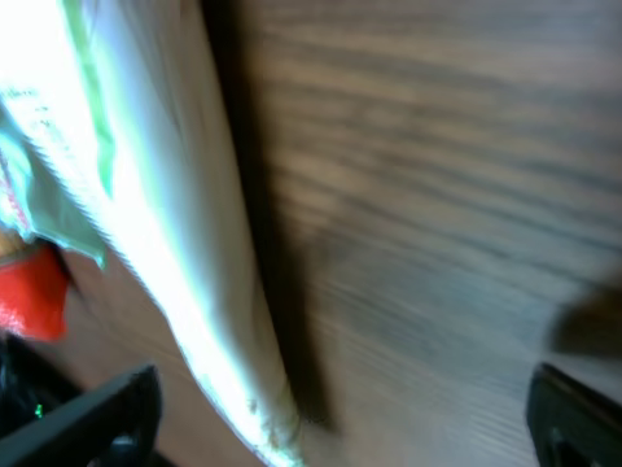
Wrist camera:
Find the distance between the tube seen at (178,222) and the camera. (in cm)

~11.6 centimetres.

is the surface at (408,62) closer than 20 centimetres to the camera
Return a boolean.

True

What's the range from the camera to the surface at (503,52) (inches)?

~2.9 inches.

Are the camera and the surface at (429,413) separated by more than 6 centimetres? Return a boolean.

True

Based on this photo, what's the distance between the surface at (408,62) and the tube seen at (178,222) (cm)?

~7.1 centimetres.

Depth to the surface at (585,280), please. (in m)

~0.083 metres.

